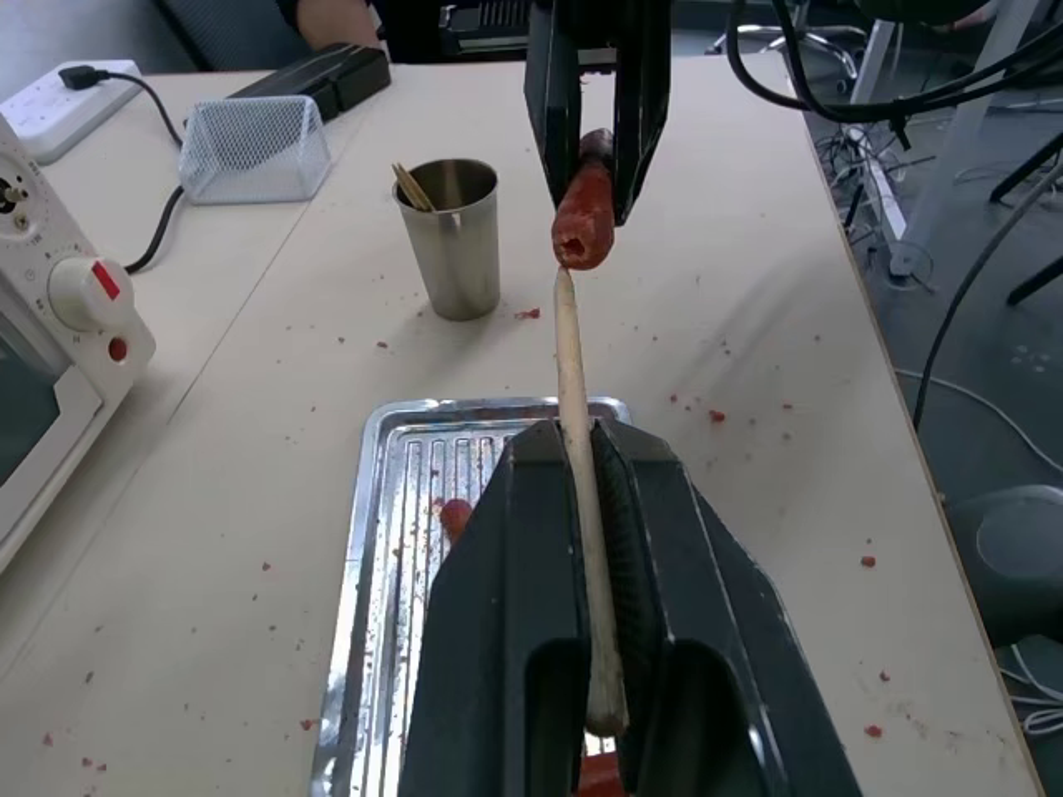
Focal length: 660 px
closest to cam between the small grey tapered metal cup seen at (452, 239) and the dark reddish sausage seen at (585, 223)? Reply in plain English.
In the comparison between the small grey tapered metal cup seen at (452, 239) and the dark reddish sausage seen at (585, 223), the closer to the camera is the dark reddish sausage.
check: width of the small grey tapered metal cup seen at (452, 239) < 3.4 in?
yes
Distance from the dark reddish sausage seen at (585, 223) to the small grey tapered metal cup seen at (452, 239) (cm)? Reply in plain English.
Measured in 3D, the distance from the small grey tapered metal cup seen at (452, 239) to the dark reddish sausage seen at (585, 223) is 22.3 cm.
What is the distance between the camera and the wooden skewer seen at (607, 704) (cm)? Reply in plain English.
The wooden skewer seen at (607, 704) sits 6.5 cm from the camera.
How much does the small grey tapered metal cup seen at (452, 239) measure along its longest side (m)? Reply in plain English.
The length of the small grey tapered metal cup seen at (452, 239) is about 0.093 m.
